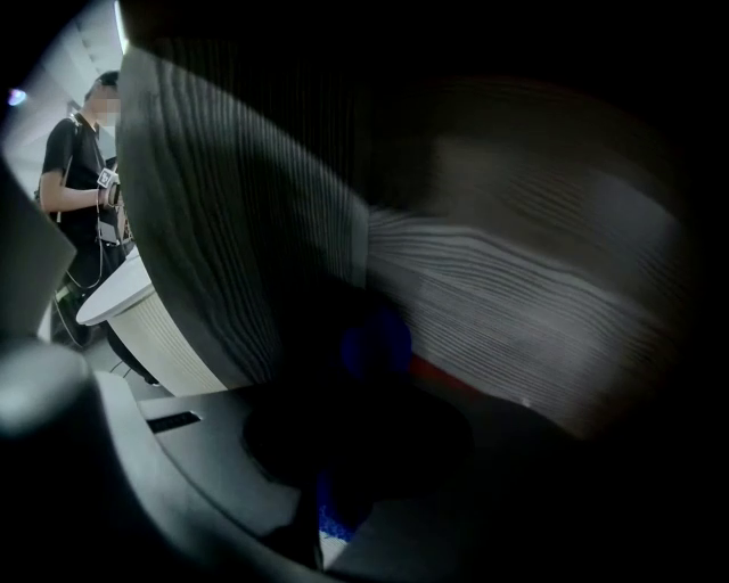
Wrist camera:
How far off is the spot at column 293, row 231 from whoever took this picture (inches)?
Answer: 3.6 in
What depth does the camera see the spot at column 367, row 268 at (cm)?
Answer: 15.1 cm
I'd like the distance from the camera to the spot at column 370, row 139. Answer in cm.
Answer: 10.0 cm
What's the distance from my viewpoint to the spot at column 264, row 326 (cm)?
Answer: 9.8 cm
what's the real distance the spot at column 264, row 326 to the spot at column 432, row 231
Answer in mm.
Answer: 121 mm
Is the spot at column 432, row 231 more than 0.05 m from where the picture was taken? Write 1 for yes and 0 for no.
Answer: 1
